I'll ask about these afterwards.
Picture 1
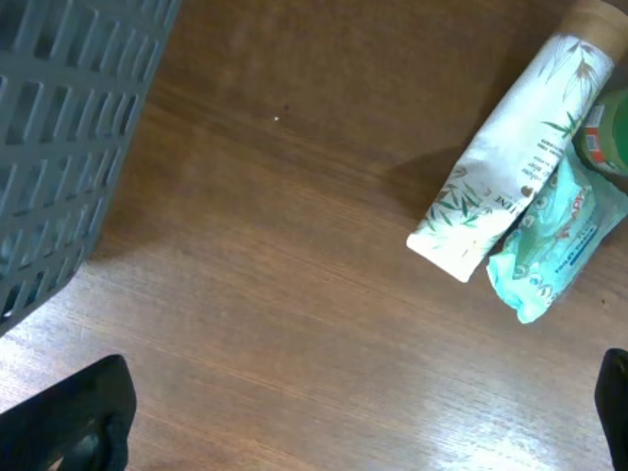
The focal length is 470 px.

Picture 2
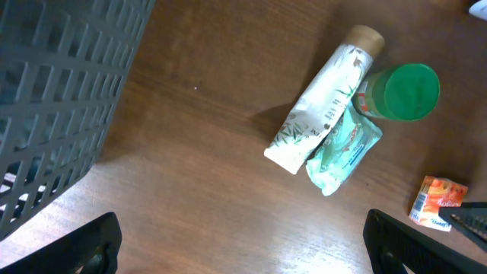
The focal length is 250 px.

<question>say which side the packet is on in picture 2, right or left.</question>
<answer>right</answer>
